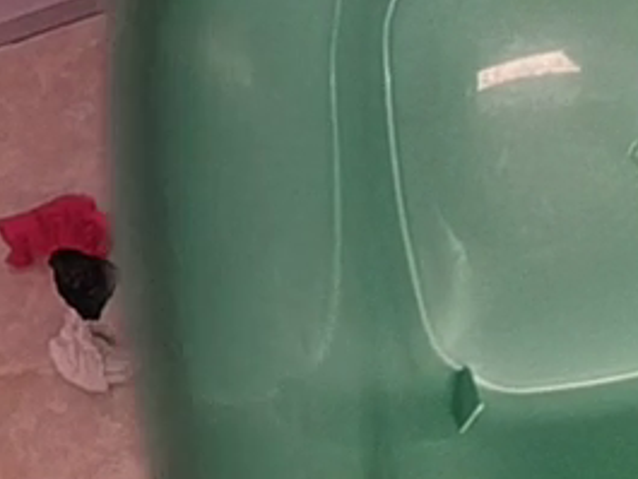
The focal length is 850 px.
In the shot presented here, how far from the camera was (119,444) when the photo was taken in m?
0.40

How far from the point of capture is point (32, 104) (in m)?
0.49

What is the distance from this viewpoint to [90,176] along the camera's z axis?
0.47m

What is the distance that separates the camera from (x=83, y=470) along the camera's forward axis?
39.2 cm

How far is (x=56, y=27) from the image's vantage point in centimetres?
52.7

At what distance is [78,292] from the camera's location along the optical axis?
0.39 metres
